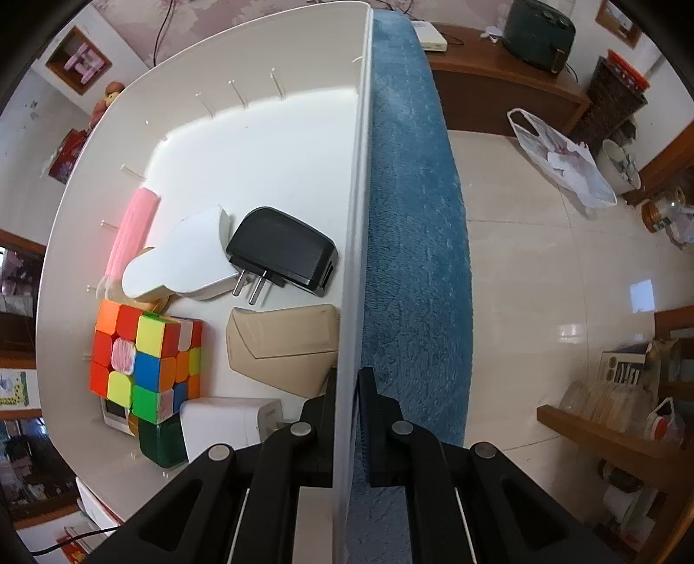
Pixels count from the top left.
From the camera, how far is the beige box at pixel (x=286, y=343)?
It's about 12.3 cm away.
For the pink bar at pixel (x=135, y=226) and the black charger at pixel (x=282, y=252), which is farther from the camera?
Looks like the pink bar.
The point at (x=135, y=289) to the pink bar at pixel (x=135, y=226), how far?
I get 8.1 cm.
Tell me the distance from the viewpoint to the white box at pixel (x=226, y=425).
It's roughly 11.4 cm from the lens.
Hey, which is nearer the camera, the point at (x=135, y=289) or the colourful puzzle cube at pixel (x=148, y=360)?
The colourful puzzle cube at pixel (x=148, y=360) is closest.
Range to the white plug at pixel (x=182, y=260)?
That's 13.6 cm.
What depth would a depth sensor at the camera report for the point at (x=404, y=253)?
Maybe 14.1 cm.
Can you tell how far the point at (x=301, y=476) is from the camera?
I'd estimate 6.3 cm.
